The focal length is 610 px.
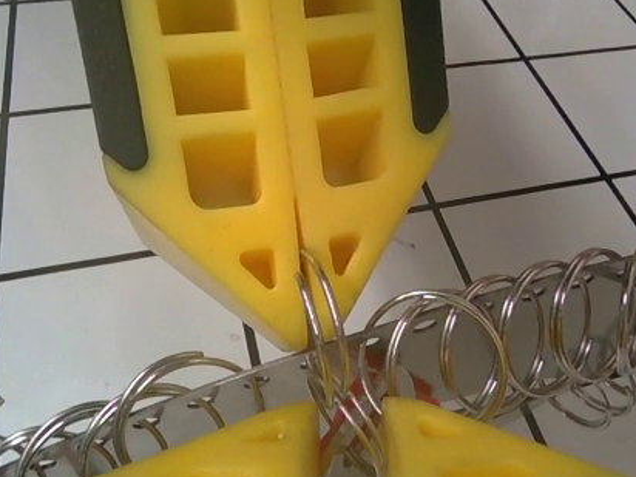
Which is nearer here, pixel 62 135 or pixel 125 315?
pixel 125 315

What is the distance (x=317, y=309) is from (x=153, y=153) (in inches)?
1.29

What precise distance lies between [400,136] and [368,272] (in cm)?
2.1

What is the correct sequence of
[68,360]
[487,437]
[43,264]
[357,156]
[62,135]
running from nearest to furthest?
[487,437]
[357,156]
[68,360]
[43,264]
[62,135]

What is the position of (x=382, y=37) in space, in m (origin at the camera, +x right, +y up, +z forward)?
(0.010, 0.030, 0.090)

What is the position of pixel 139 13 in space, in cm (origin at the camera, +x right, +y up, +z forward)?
(-2.4, 3.1, 8.2)

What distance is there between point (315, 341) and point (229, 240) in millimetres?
21

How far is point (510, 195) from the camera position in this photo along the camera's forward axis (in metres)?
0.31

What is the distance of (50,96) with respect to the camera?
0.33 metres

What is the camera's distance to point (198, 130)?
0.279 ft

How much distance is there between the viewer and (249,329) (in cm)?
25.5

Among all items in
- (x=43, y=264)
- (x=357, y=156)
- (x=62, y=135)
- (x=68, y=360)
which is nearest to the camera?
(x=357, y=156)

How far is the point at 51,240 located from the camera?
0.27 m

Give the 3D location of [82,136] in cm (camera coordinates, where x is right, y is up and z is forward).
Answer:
(-11.9, 5.2, 31.0)

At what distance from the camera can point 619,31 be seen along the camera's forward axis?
0.40 meters

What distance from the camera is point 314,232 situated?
91 millimetres

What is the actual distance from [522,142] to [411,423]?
27.9cm

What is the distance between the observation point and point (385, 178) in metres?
0.09

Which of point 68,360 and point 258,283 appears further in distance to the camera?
point 68,360

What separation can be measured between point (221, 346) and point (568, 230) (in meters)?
0.18

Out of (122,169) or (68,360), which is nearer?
(122,169)

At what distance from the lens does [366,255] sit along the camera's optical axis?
0.09m

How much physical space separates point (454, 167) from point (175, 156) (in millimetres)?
250
